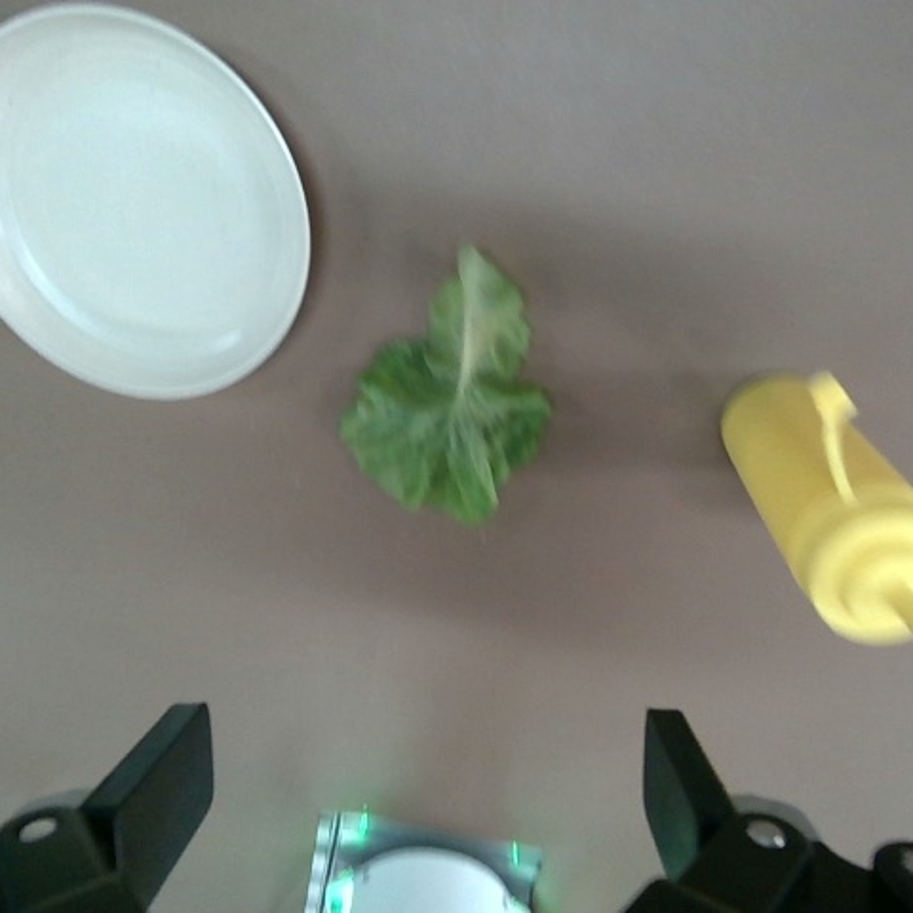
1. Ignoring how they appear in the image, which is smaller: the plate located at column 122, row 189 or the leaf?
The leaf
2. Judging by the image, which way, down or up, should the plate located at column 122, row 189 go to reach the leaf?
Down
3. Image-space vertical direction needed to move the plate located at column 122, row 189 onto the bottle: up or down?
Down
